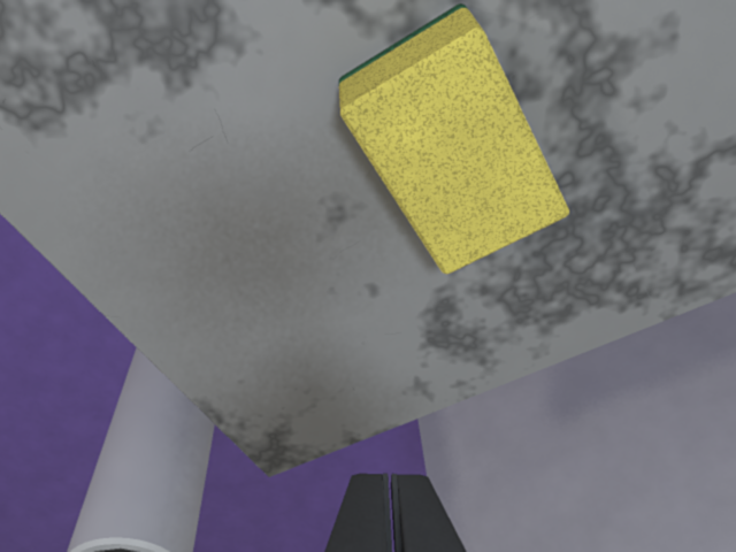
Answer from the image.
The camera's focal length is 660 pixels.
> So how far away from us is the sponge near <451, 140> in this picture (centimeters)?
26.8
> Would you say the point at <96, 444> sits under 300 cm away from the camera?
Yes.
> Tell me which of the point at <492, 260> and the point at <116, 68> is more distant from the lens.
point at <492, 260>
